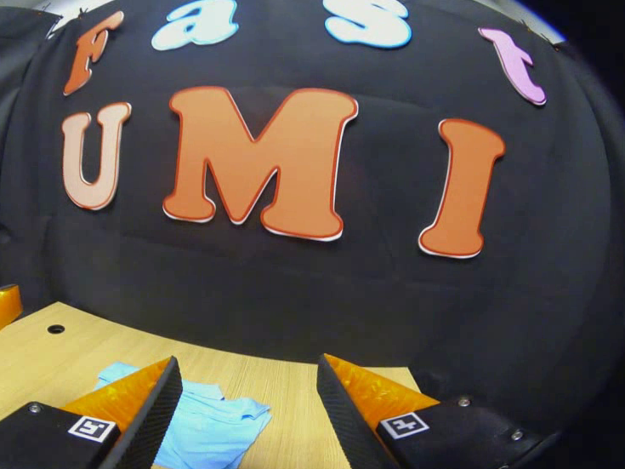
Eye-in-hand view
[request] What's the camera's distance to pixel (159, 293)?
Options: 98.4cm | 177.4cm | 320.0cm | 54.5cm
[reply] 54.5cm
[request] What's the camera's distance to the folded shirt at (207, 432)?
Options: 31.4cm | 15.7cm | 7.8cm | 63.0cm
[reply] 31.4cm
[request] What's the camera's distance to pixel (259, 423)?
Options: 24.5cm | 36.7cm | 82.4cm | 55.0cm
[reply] 36.7cm
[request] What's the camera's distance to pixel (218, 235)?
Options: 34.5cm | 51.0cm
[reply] 51.0cm
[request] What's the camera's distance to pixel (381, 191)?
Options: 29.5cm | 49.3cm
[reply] 49.3cm
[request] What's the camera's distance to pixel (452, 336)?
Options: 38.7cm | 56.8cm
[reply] 56.8cm
